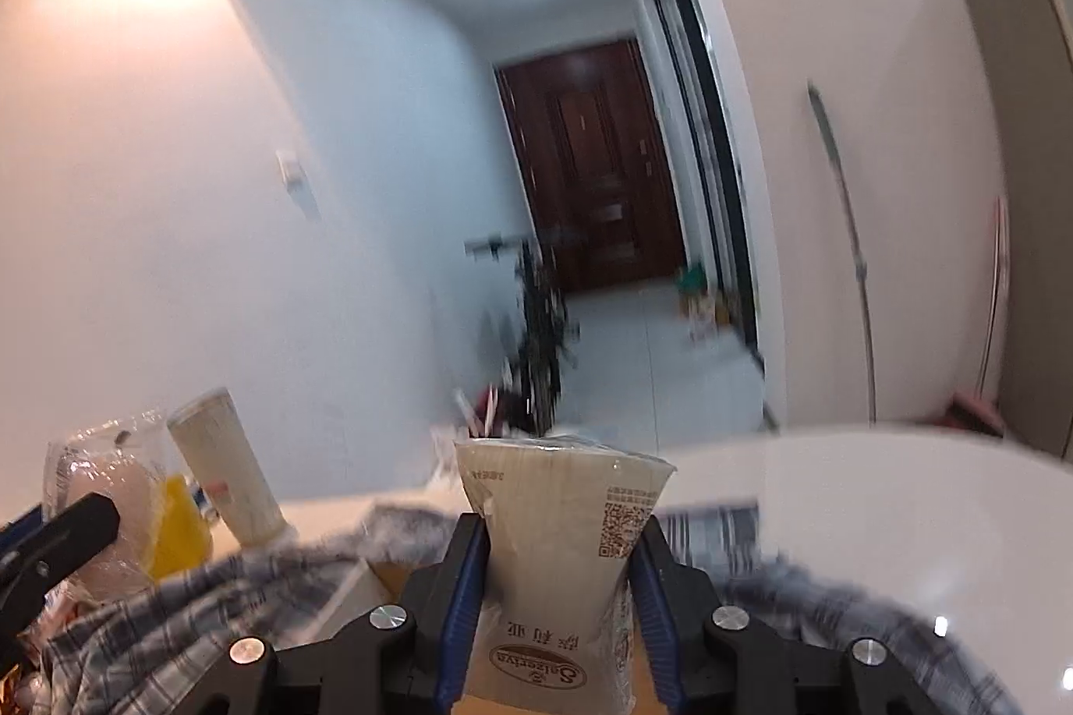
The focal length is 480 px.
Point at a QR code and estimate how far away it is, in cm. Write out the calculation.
Position in the image: (621, 525)
Edge pixels: (618, 557), (626, 505)
Span in pixels = sqrt((626 - 618)^2 + (557 - 505)^2) = 53 px
Actual span ≈ 1.1 cm
Depth = focal length * actual span / span in pixels = 480 * 1.1 / 53 = 10.0 cm
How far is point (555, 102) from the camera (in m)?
3.389
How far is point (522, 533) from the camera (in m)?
0.102
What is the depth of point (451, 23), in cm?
247.4
